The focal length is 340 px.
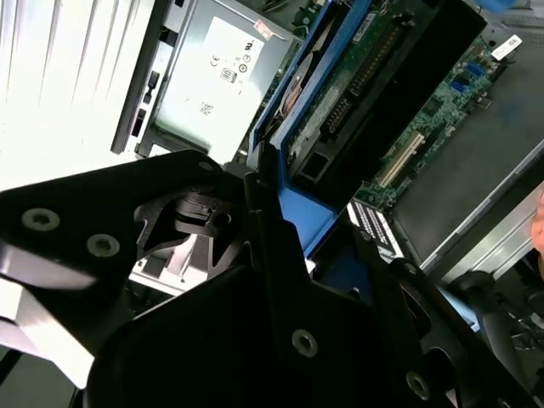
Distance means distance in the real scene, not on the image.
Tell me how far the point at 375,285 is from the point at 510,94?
39.9 centimetres

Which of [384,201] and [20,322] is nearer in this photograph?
[20,322]

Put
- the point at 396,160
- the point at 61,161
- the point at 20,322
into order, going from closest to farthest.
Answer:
the point at 20,322 < the point at 396,160 < the point at 61,161

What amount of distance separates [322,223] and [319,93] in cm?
5.7

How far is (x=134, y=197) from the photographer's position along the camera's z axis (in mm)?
84

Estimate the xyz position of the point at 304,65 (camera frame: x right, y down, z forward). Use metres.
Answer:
(0.019, -0.078, 0.190)

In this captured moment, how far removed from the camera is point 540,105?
1.072 feet

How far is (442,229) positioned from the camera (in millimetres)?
361

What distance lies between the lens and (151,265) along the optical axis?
555 mm

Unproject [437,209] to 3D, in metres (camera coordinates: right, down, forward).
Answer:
(0.195, 0.009, 0.392)

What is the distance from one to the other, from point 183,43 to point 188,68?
0.73 inches

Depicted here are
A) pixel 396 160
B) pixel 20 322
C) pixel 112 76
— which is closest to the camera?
pixel 20 322

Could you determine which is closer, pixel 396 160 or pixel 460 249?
pixel 460 249

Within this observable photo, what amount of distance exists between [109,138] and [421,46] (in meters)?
0.265

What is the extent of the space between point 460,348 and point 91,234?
10.2 cm

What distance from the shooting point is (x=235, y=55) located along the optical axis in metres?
0.267

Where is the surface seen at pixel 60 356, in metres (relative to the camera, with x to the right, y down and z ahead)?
(-0.042, 0.031, 0.067)

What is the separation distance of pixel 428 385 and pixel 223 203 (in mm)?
73

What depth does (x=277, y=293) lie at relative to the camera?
0.242 feet

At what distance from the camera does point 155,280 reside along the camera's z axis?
607 mm

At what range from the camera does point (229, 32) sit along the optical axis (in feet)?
0.849

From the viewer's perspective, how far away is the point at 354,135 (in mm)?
123

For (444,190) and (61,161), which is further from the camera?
(61,161)
